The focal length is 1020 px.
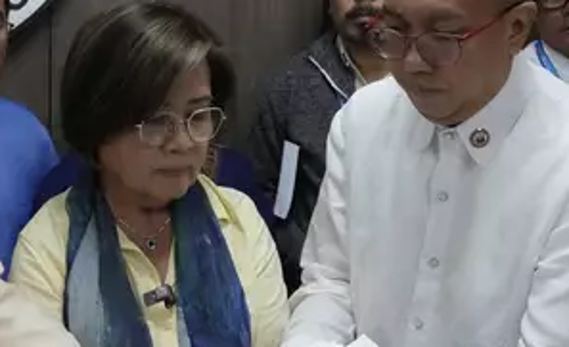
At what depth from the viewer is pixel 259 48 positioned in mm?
3096

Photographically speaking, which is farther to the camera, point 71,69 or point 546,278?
point 71,69

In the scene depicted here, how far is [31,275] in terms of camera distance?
169cm

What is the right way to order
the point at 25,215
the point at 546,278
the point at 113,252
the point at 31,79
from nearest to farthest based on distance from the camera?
the point at 546,278
the point at 113,252
the point at 25,215
the point at 31,79

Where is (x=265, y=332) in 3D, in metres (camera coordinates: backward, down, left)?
(-1.79, 0.28, 0.03)

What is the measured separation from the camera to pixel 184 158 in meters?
1.77

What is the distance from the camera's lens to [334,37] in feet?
9.76

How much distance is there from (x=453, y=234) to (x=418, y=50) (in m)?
0.29

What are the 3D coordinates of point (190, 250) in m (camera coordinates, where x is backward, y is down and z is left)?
(-1.80, 0.14, 0.17)

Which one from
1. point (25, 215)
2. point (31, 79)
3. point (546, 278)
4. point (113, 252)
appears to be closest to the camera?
point (546, 278)

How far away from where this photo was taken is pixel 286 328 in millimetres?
1788

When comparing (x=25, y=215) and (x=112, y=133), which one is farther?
(x=25, y=215)

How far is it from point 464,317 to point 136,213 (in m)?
0.61

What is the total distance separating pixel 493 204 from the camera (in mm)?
1546

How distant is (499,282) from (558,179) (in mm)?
170

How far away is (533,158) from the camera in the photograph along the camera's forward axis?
1.53 m

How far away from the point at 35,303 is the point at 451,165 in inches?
27.7

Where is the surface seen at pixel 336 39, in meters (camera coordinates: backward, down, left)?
(-2.97, -0.38, -0.14)

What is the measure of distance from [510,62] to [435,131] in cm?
16

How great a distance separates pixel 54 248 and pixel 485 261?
714 mm

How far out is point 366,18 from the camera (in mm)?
2903

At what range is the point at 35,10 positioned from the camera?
2.63m

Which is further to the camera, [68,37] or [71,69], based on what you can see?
[68,37]
